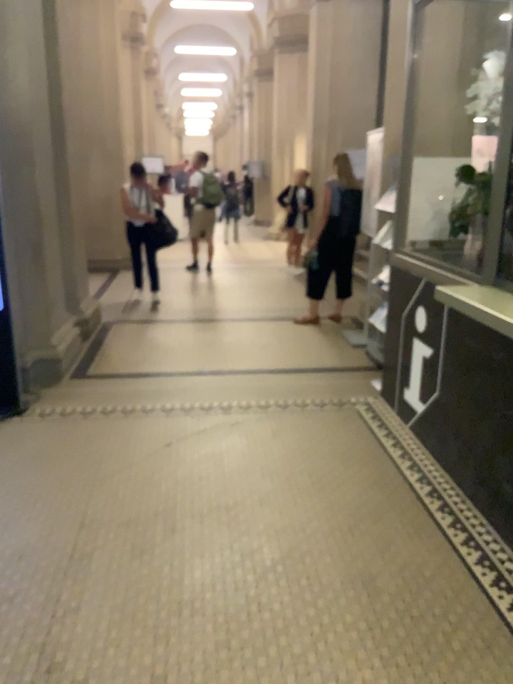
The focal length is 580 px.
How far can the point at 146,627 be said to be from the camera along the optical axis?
1926mm

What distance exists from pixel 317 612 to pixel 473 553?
73 cm

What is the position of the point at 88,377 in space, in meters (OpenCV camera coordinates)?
(-1.24, 0.31, 4.30)

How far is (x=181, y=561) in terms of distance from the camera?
7.41 feet

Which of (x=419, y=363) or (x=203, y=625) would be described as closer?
(x=203, y=625)

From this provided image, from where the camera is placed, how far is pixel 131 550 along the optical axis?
91.2 inches

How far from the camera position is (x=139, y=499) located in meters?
2.68

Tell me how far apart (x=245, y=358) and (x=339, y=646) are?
9.95 ft

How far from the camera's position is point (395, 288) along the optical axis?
148 inches

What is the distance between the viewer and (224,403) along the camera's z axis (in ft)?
12.6

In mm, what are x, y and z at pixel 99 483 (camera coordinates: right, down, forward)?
(-762, 726, 2818)

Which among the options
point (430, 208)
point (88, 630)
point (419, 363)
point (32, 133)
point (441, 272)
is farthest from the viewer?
point (32, 133)

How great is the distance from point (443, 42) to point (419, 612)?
401cm

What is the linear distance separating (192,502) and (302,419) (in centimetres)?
115

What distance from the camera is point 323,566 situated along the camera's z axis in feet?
7.34

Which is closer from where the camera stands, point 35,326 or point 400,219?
point 35,326

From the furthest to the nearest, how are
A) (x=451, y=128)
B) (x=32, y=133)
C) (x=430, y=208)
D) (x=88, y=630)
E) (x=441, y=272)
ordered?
(x=451, y=128) > (x=32, y=133) > (x=430, y=208) > (x=441, y=272) > (x=88, y=630)

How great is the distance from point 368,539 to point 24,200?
10.1 ft

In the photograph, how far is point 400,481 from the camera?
9.42 ft

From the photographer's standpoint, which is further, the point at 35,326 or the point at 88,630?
the point at 35,326

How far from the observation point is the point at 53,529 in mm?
2453

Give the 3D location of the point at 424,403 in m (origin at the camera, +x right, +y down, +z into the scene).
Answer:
(0.95, 0.39, 3.25)

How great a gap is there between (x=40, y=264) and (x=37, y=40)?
4.95 feet
